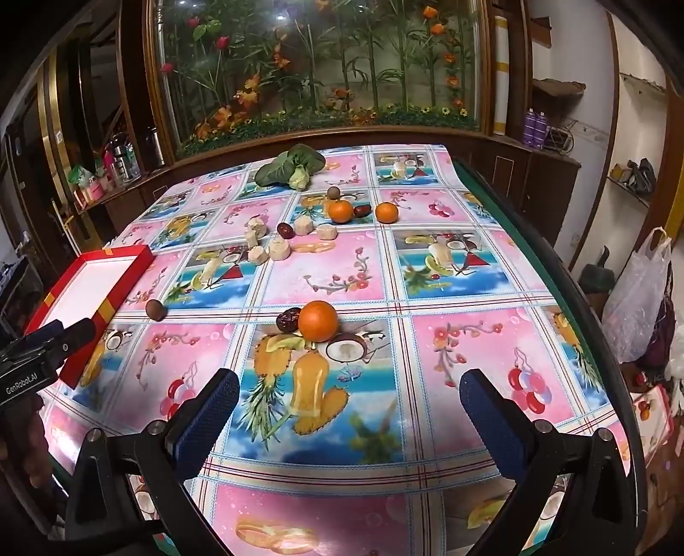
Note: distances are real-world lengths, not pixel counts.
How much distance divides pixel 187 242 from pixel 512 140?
156.0 centimetres

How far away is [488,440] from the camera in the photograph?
7.0 cm

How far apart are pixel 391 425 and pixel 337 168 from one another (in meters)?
0.511

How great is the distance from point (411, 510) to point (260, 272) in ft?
0.907

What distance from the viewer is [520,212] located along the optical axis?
0.361 meters

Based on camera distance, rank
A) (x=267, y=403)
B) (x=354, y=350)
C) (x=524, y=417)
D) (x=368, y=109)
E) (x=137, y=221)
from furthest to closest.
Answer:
(x=368, y=109), (x=137, y=221), (x=354, y=350), (x=267, y=403), (x=524, y=417)

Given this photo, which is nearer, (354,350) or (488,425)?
(488,425)

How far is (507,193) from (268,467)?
5.084 ft

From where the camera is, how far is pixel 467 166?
52.7cm

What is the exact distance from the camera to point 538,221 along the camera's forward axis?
47.36 inches

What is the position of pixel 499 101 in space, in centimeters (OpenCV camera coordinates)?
(86.6, -110.6, 101.6)

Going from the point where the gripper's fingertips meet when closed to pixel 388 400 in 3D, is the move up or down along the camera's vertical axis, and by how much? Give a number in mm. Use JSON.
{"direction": "down", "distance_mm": 40}

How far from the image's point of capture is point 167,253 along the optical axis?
36.1 cm

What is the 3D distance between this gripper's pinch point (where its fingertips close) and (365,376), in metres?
0.072

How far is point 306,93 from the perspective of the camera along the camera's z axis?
1048mm

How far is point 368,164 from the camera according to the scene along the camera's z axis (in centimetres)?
51.8

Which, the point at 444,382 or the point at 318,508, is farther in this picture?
the point at 444,382

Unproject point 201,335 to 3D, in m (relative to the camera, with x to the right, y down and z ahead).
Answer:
(-0.148, 0.041, 0.233)

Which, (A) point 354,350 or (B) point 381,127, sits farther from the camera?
(B) point 381,127

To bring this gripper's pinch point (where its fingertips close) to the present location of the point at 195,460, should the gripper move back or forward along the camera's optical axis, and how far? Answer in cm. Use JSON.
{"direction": "back", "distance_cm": 6.9}

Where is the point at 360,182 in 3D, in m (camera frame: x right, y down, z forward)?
(0.024, -0.219, 0.485)

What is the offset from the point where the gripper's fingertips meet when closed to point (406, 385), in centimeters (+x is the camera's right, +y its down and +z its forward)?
(4.2, 3.2, 5.6)

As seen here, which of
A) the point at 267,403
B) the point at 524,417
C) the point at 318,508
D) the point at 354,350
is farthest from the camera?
the point at 354,350

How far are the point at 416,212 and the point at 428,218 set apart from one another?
23mm

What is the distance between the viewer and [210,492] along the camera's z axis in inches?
4.89

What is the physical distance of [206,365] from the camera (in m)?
0.207

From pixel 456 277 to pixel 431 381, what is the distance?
0.426 ft
